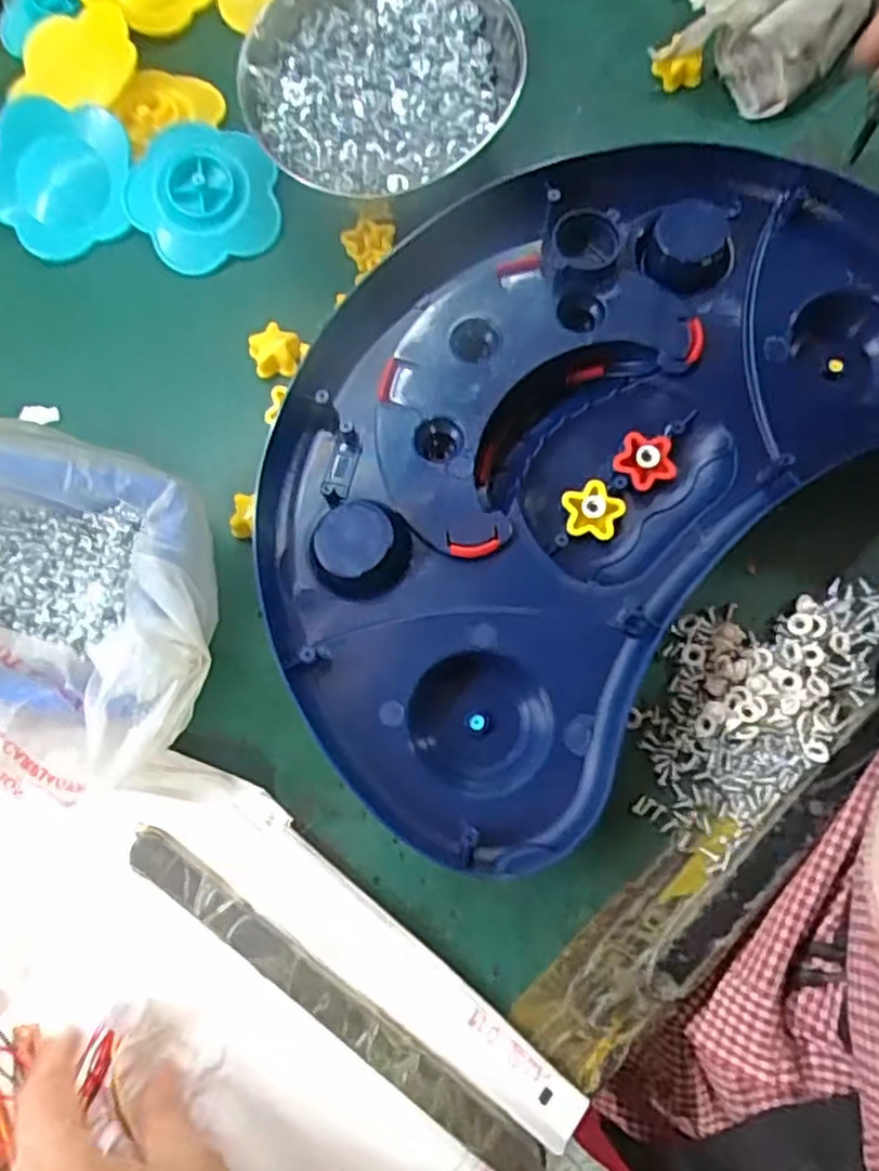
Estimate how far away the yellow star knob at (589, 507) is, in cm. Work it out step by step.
Edge pixels: (561, 508), (626, 508)
Actual size ≈ 2.8 cm
Size in pixels = 626 - 561 = 65 px
Focal length ≈ 760 px
Distance = focal length · actual size / size in pixels = 760 · 2.8 / 65 = 32.7 cm
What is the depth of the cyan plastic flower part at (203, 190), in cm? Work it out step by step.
Edge pixels: (125, 199), (277, 199)
Actual size ≈ 7.7 cm
Size in pixels = 277 - 125 = 152 px
Distance = focal length · actual size / size in pixels = 760 · 7.7 / 152 = 38.5 cm
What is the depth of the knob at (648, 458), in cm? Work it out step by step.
Edge pixels: (612, 464), (676, 464)
Actual size ≈ 2.8 cm
Size in pixels = 676 - 612 = 64 px
Distance = focal length · actual size / size in pixels = 760 · 2.8 / 64 = 33.2 cm
